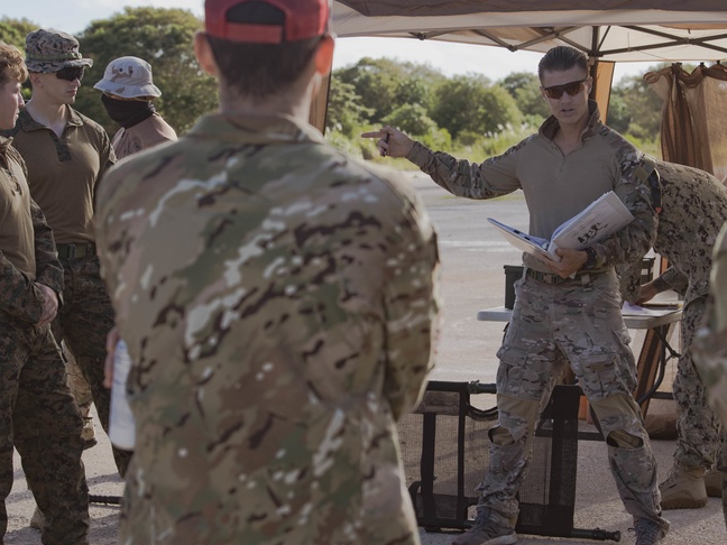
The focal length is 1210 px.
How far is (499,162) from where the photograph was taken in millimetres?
5508

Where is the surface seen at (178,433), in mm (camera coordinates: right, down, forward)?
(-298, 260, 1977)

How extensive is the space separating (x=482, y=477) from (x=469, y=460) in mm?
108

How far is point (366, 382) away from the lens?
78.5 inches

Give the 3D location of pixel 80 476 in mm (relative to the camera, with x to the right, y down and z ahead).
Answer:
(-1127, 810, 4883)

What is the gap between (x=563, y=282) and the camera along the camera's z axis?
5211mm

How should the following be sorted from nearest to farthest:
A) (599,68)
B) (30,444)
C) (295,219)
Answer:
(295,219) → (30,444) → (599,68)

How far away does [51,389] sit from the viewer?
4.78 m

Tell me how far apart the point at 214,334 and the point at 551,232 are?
3.54 meters

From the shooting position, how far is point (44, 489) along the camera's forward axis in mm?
4857

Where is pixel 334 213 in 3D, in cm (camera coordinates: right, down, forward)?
(-5, -9, 195)

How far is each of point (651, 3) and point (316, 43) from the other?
123 inches

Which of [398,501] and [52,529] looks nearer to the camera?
[398,501]

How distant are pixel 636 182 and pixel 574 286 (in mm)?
521

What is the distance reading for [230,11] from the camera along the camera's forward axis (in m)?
2.00

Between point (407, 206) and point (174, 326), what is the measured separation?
0.43m

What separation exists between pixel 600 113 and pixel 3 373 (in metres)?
4.29

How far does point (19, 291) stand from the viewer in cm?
451

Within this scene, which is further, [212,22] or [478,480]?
[478,480]

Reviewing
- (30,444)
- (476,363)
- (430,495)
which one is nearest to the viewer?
(30,444)

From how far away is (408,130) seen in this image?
55172 millimetres

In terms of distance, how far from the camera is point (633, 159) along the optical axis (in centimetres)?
520
